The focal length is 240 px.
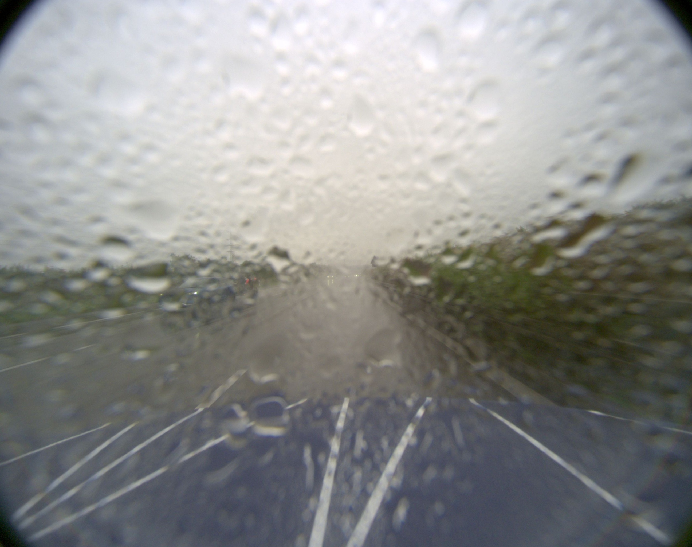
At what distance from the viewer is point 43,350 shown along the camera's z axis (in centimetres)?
616

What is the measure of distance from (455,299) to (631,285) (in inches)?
108

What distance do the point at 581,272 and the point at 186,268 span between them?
3594 centimetres

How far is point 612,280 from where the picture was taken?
296 centimetres

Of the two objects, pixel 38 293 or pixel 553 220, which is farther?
pixel 38 293

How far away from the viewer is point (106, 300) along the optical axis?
17.0 meters

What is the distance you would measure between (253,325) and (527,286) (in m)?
7.60

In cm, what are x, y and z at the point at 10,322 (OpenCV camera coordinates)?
(-1437, 197, 1037)

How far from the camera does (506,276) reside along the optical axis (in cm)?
470

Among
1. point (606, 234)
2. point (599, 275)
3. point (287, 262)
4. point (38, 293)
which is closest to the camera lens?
point (599, 275)

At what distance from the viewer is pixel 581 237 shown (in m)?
3.80

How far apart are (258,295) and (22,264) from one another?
13807 mm

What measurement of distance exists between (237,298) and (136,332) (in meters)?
7.23

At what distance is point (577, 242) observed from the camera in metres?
3.71

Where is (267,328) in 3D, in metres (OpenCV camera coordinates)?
(-2.56, 1.68, 7.83)

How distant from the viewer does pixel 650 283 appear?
2.76 m

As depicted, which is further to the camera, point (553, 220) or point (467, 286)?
point (467, 286)

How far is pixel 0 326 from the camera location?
9659 millimetres

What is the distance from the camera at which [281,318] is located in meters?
9.54

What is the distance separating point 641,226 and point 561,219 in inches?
41.8

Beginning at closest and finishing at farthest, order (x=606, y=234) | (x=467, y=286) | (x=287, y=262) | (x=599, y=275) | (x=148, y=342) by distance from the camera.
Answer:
(x=599, y=275) < (x=606, y=234) < (x=467, y=286) < (x=148, y=342) < (x=287, y=262)

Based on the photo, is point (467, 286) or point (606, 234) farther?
point (467, 286)

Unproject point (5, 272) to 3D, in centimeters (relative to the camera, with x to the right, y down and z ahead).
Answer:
(-1918, -24, 1364)
